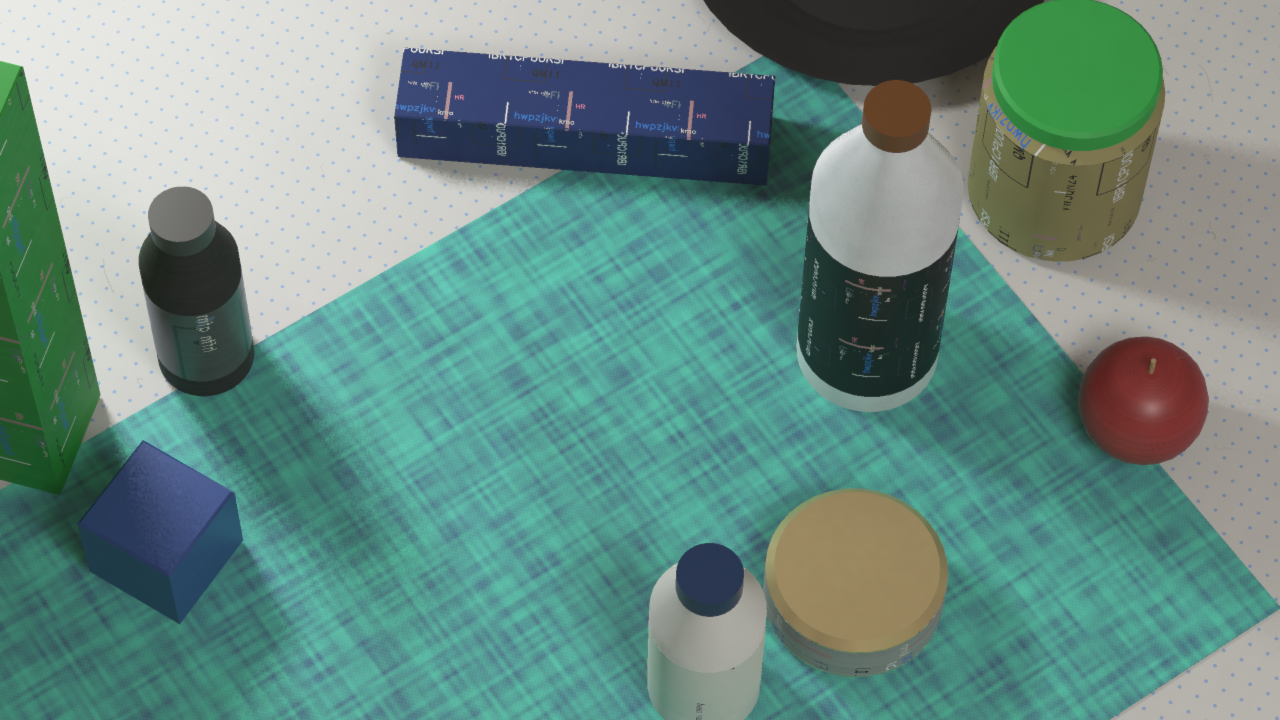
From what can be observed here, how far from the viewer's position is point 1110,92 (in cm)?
179.6

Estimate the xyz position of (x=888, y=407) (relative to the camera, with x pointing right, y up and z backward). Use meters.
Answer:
(0.121, -0.023, -1.838)

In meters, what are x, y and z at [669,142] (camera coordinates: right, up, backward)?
(0.015, 0.108, -1.875)

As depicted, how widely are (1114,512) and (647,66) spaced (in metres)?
0.323

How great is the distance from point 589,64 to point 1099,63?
259 millimetres

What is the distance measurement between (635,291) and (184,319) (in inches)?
9.15

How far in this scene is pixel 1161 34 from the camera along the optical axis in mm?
1951

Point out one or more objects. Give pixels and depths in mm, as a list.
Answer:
- jar (1066, 130): 1785 mm

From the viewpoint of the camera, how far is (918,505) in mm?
1815

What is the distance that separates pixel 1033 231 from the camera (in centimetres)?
185.7

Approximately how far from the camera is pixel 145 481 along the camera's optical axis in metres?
1.758

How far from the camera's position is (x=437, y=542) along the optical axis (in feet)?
5.913

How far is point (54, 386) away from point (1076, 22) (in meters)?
0.514

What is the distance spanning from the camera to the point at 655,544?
1803 millimetres

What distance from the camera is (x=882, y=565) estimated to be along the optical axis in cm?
176.0

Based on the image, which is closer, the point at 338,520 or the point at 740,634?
the point at 740,634

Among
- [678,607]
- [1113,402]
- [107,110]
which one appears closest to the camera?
[678,607]

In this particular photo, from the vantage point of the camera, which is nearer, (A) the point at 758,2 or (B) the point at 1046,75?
(B) the point at 1046,75
